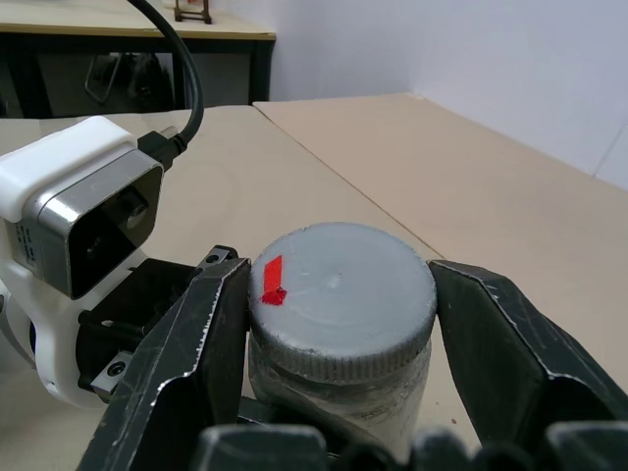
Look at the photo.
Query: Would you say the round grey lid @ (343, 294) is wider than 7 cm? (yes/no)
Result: no
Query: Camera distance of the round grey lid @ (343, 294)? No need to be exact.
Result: 9 cm
